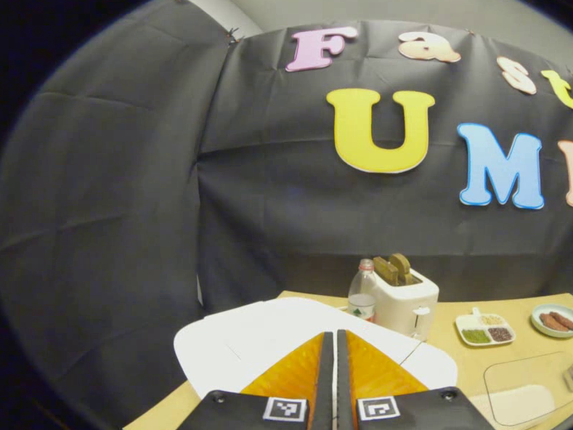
Operator: The white toaster at 405,303 is how far from the spot at pixel 417,89?
Robot: about 30.4 in
Operator: Tell me the distance between the small bottle at 363,293 and the spot at pixel 217,231.
Robot: about 24.6 in
Operator: camera-to-spot at pixel 147,296 minus camera-to-white toaster at 405,303?
Robot: about 9.9 in
Operator: Tell me the distance between the spot at pixel 439,330 and the spot at pixel 497,291.
Robot: about 13.5 in
